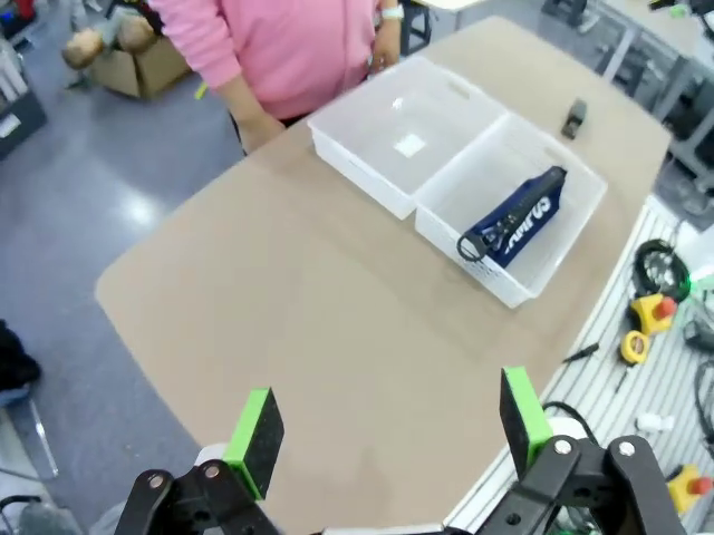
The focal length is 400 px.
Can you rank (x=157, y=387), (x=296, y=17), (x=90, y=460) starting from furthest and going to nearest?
(x=90, y=460) > (x=296, y=17) > (x=157, y=387)

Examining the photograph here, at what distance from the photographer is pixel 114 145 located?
184.9cm

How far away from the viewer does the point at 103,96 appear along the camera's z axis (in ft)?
6.689

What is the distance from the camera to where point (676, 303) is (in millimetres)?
707

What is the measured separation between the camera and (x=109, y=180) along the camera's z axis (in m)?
1.745

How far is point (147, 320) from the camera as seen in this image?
52.8cm

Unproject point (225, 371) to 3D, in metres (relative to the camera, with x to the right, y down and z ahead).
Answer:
(-0.175, 0.129, 0.506)

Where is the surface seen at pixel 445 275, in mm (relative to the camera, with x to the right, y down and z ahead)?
(127, 2, 585)

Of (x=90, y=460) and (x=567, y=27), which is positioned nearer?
(x=90, y=460)

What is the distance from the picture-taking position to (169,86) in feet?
6.734

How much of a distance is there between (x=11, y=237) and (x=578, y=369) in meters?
2.450

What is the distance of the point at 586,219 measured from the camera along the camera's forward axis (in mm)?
558

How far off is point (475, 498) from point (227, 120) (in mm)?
1986

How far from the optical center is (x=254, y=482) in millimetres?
108

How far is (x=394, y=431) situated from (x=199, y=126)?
75.96 inches

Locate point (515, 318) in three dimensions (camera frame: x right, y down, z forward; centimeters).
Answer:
(23.0, 6.4, 56.2)

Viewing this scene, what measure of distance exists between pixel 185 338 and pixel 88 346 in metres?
1.236

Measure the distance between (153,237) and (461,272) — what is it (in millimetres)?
481

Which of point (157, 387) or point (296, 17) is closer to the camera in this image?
point (157, 387)

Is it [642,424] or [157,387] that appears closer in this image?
[157,387]

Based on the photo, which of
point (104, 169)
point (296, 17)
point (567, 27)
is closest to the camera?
point (296, 17)

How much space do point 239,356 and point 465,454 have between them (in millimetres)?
324

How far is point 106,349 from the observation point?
138.4 centimetres
